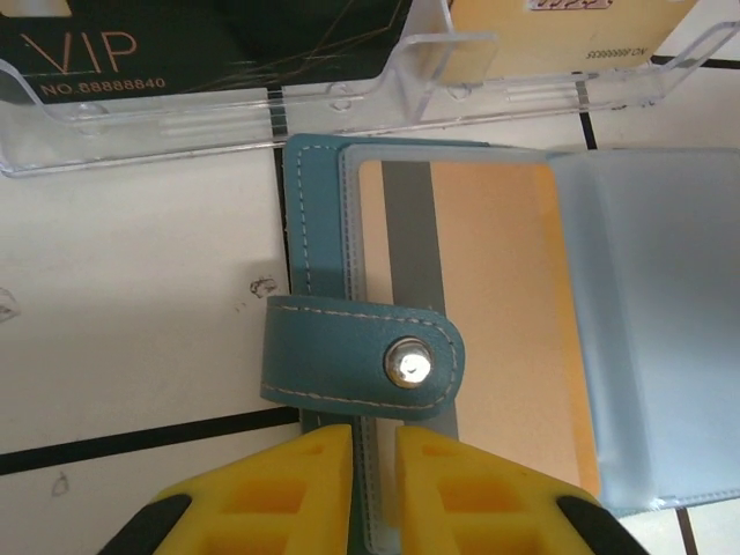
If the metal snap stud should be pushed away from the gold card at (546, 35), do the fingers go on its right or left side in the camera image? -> Right
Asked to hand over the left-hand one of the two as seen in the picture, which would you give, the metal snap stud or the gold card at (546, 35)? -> The metal snap stud
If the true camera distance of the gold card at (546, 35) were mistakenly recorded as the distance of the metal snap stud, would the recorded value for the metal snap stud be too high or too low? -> Too high
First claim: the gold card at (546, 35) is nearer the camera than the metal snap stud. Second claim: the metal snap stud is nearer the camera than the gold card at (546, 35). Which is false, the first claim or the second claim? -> The first claim
